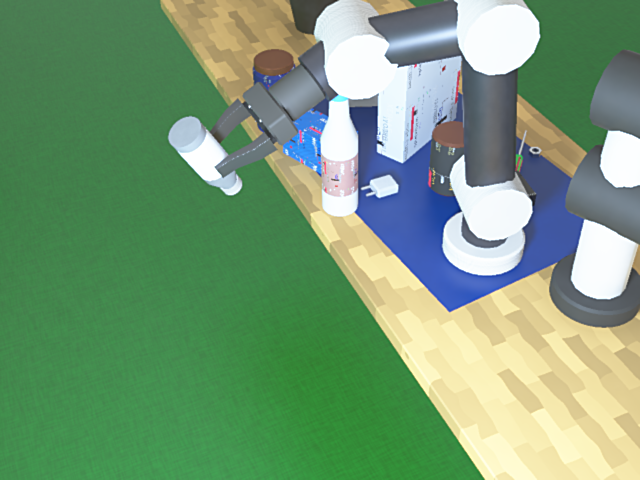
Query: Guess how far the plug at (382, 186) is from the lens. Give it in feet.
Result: Approx. 4.8 feet
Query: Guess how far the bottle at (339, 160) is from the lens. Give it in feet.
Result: Approx. 4.5 feet
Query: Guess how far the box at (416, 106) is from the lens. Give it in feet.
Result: Approx. 4.9 feet
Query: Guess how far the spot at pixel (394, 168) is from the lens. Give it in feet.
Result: Approx. 5.0 feet
